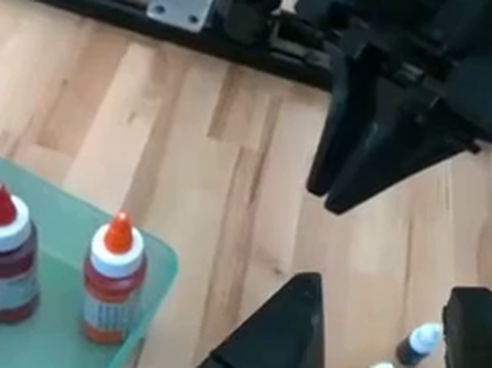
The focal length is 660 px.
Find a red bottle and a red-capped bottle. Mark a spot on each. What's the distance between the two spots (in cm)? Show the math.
Red bottle: at (5, 244), depth ≈ 34.0 cm
Red-capped bottle: at (116, 253), depth ≈ 34.6 cm
Difference in the image plane ≈ 5.7 cm
Depth difference = 34.6 − 34.0 = 0.6 cm
Distance = √(difference in the image plane² + depth difference²) = √(5.7² + 0.6²) = 5.7 cm
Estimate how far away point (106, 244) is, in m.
0.35
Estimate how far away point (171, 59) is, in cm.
58.0
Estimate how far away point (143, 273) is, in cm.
36.7
